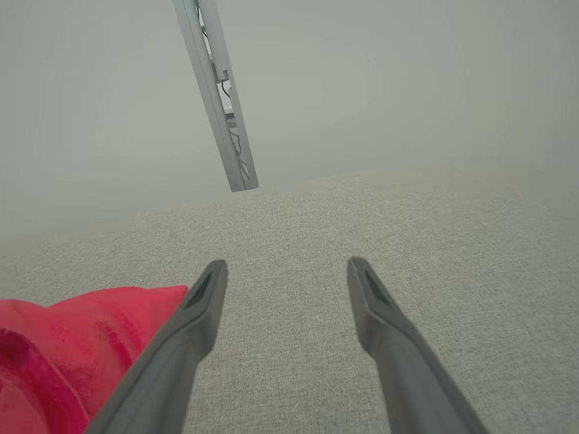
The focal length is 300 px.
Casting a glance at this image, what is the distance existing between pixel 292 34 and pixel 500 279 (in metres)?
0.570

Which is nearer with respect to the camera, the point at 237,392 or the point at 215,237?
the point at 237,392

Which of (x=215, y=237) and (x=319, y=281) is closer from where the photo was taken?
(x=319, y=281)

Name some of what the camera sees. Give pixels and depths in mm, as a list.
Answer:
- garment [17,355]: 116 mm
- metal post [218,97]: 645 mm

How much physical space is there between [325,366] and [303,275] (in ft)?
0.263

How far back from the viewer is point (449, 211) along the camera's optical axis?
29.6 centimetres

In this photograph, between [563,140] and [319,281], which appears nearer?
[319,281]

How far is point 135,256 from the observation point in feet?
0.986

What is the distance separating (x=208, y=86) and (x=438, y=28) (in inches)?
18.31

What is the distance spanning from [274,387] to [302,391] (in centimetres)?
1.6

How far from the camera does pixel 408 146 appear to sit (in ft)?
2.315

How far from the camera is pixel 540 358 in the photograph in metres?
0.156

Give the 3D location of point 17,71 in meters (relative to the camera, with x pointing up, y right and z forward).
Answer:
(0.295, -0.550, 0.588)

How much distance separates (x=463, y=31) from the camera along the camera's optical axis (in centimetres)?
59.7

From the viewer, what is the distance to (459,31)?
597mm

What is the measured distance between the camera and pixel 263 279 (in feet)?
0.785

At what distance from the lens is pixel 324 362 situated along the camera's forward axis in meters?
0.171

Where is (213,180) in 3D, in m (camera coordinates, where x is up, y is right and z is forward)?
(0.088, -0.186, 0.724)
